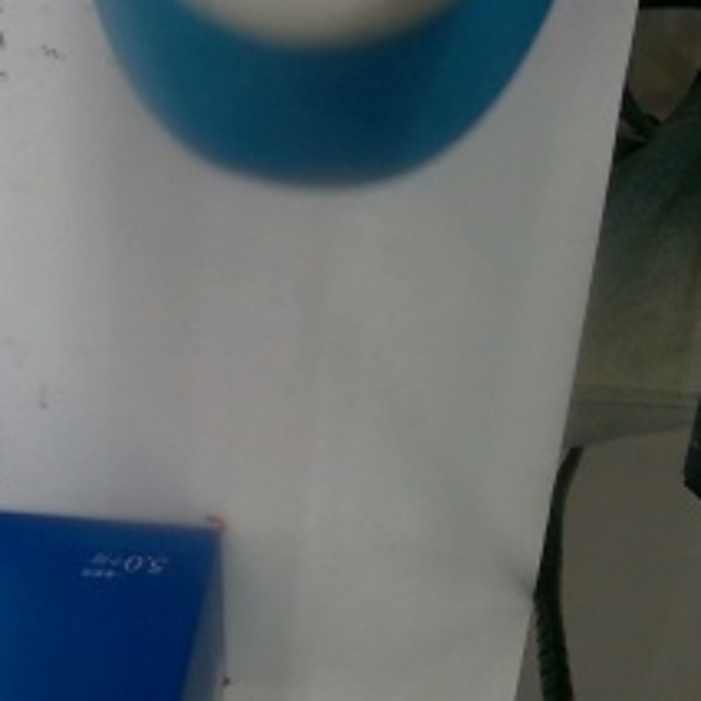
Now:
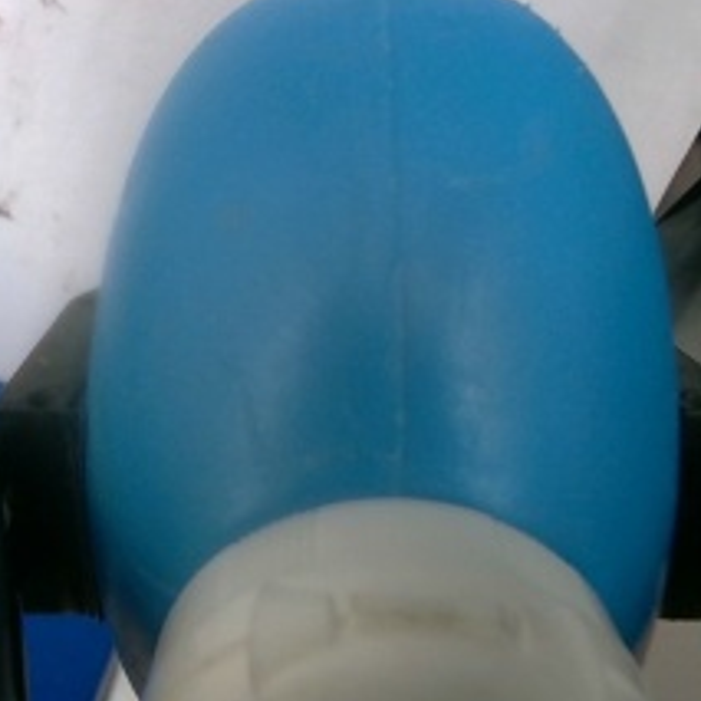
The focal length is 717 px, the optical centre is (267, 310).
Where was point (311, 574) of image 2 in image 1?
out of view
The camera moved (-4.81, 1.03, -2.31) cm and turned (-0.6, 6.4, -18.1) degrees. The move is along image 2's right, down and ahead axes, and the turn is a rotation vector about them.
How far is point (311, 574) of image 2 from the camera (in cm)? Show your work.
In image 1: out of view, so can't triangulate
Depth by eye ≈ 5.5 cm
